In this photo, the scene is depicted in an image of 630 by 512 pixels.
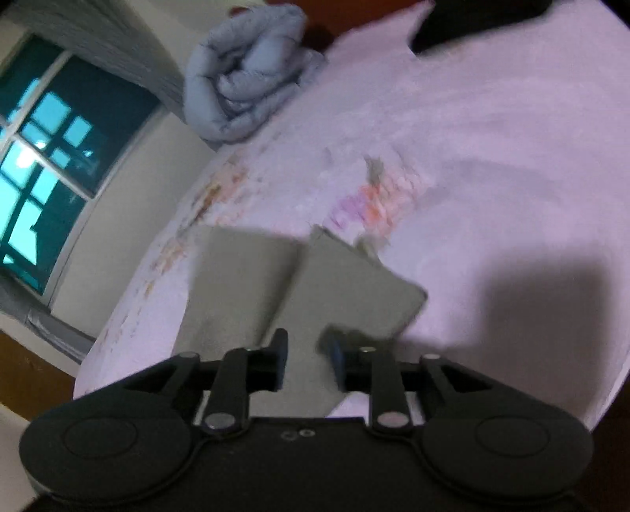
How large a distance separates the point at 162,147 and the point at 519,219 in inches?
74.12

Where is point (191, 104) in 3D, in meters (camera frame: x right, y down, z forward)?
(-0.353, -0.497, 0.724)

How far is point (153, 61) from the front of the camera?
1224mm

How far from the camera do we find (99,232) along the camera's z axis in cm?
148.5

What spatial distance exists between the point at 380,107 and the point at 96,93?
1.928 m

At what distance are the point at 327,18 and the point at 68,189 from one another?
176.2cm

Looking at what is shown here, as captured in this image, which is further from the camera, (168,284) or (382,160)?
(168,284)

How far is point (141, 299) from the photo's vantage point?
2.392ft

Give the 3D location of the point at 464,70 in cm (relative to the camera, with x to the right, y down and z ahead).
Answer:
(18.6, -24.1, 25.6)

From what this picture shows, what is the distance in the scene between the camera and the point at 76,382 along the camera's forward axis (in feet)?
3.586

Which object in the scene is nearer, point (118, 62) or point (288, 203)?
point (288, 203)

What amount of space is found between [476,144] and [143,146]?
1.858 metres

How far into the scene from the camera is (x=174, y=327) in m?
0.412

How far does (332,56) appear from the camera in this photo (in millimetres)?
765

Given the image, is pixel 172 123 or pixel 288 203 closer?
pixel 288 203

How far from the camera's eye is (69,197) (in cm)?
137.1

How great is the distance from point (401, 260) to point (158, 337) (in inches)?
16.95

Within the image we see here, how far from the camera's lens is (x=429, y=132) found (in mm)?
239

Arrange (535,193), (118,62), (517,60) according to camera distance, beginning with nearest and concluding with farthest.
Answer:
1. (535,193)
2. (517,60)
3. (118,62)

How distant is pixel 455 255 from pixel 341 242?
0.098 metres

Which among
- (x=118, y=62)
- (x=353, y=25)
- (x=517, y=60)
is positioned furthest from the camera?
(x=118, y=62)

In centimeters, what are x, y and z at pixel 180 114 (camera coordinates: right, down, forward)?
(-78.7, -95.0, 147.9)

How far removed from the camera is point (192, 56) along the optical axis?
2.063 feet
